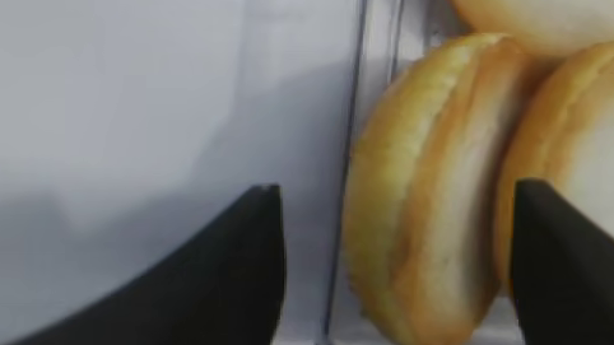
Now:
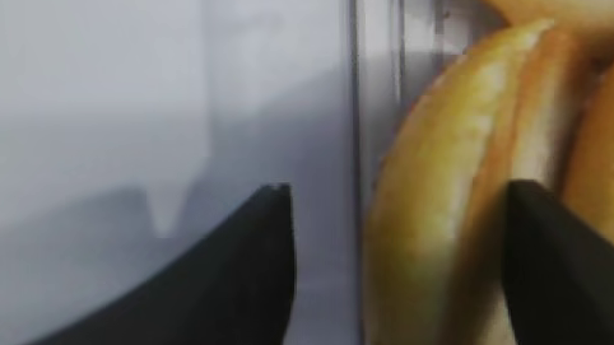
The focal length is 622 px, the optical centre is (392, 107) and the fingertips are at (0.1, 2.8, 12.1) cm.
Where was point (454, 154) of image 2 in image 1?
[426, 96]
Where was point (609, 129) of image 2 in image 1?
[539, 111]
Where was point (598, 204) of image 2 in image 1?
[523, 162]
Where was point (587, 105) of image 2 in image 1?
[530, 102]
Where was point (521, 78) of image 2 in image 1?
[482, 60]
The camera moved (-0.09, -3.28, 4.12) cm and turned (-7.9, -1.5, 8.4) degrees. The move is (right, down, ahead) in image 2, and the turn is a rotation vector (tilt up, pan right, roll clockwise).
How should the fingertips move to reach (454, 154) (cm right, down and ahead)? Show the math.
Same point in image 1: (426, 96)
Lens distortion: small
Without the rotation = (426, 96) rotated by (7.9, 1.5, -8.4) degrees = (435, 4)
Shift in y = 4 - 154 = -150 px
Pixels from centre = 4 - 107 = -103 px
Depth = (focal length * move down - pixels from centre * move ahead) / shift = (622 * (-3.28) - (-103) * 4.12) / (-150) = (-2040.16 - (-424.36)) / (-150) = -1615.8 / (-150) = 10.8 cm
Right of the camera = (x - centre x) * depth / focal length = (454 - 392) * 10.8 / 622 = 1.1 cm
Down from the camera = (y - centre y) * depth / focal length = (154 - 107) * 10.8 / 622 = 0.8 cm
From the fingertips = (right, down, depth) - fingertips = (1.1, 0.8, 10.8) - (0.1, 2.8, 12.1) = (1.0, -2.0, -1.3) cm
Between the fingers? no
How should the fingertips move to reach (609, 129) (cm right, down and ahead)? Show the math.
Same point in image 1: (539, 111)
Lens distortion: small
Without the rotation = (539, 111) rotated by (7.9, 1.5, -8.4) degrees = (551, 2)
Shift in y = 2 - 129 = -127 px
Pixels from centre = 2 - 107 = -105 px
Depth = (focal length * move down - pixels from centre * move ahead) / shift = (622 * (-3.28) - (-105) * 4.12) / (-127) = (-2040.16 - (-432.6)) / (-127) = -1607.56 / (-127) = 12.7 cm
Right of the camera = (x - centre x) * depth / focal length = (609 - 392) * 12.7 / 622 = 4.4 cm
Down from the camera = (y - centre y) * depth / focal length = (129 - 107) * 12.7 / 622 = 0.4 cm
From the fingertips = (right, down, depth) - fingertips = (4.4, 0.4, 12.7) - (0.1, 2.8, 12.1) = (4.3, -2.4, 0.6) cm
Between the fingers? no
